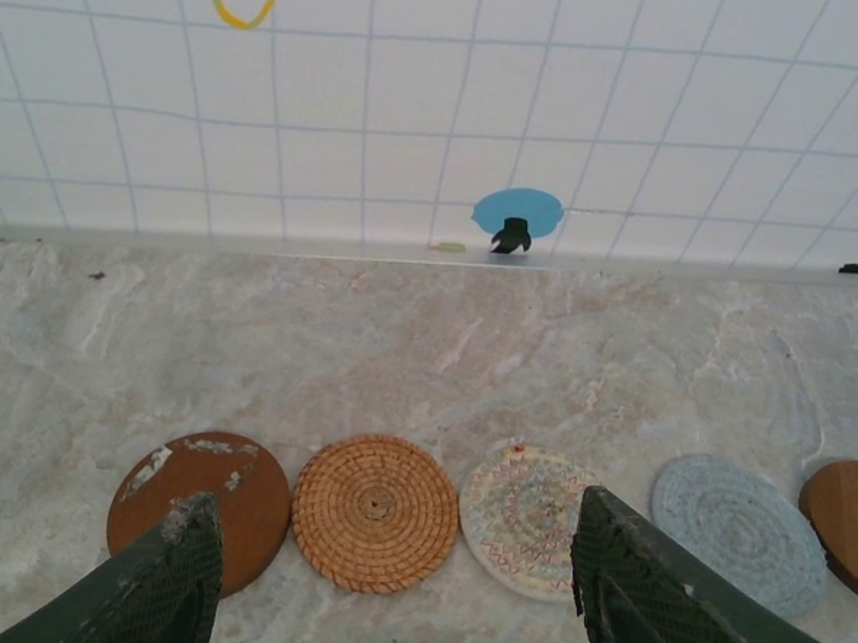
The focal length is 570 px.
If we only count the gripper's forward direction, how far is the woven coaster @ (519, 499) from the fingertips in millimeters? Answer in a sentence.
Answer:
That'd be 211mm.
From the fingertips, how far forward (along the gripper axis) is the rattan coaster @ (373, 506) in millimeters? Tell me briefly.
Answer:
203mm or so.
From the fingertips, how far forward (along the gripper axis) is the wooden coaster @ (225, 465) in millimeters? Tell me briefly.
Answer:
Still 216mm.
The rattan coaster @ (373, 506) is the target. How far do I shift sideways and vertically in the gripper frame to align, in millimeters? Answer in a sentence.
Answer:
The sideways and vertical offset from the gripper's axis to the rattan coaster @ (373, 506) is 13mm to the left and 201mm down.
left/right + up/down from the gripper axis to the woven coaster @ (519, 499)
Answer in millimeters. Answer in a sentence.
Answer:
The alignment correction needed for the woven coaster @ (519, 499) in the end effector's frame is 83mm to the right and 202mm down.
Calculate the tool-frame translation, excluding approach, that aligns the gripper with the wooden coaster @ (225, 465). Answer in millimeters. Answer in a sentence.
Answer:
To line the gripper up with the wooden coaster @ (225, 465) in its own frame, it should move 110mm to the left and 180mm down.
